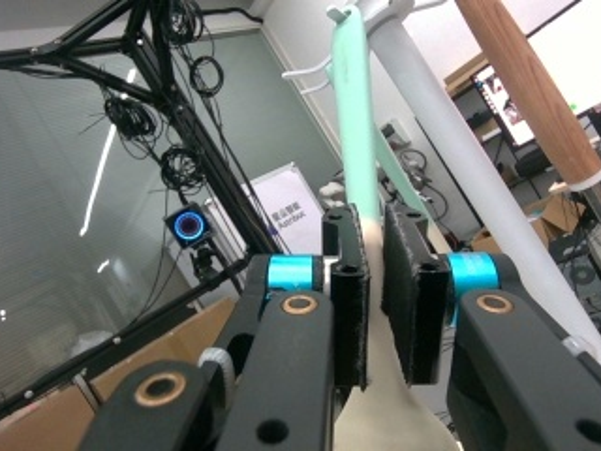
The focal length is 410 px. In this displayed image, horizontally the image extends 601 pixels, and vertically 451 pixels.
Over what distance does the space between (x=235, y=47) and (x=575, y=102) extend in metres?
3.045

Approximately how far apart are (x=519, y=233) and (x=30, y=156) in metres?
3.150

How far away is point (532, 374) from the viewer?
0.166ft

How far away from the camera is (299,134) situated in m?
3.754

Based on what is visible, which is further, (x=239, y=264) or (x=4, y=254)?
(x=4, y=254)

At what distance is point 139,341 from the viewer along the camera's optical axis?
2.161 metres

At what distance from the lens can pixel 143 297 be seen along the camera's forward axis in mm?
2768

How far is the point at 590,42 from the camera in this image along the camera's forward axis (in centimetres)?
129.9

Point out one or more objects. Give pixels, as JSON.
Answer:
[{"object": "flat mint-handled spatula", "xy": [350, 113]}]

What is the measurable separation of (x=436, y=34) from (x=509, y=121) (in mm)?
1571

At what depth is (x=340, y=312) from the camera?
0.079m

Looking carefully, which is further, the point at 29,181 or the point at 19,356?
the point at 29,181

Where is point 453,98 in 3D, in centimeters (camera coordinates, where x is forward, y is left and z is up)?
(298.1, -115.2, 95.3)

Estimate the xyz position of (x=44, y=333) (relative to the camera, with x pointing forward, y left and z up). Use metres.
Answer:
(2.463, 1.480, -0.626)

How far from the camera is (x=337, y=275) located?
7.9 centimetres

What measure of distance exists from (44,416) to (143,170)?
5.794ft

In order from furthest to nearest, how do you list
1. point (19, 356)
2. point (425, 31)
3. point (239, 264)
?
point (425, 31), point (19, 356), point (239, 264)

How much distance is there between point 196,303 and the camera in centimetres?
239.0
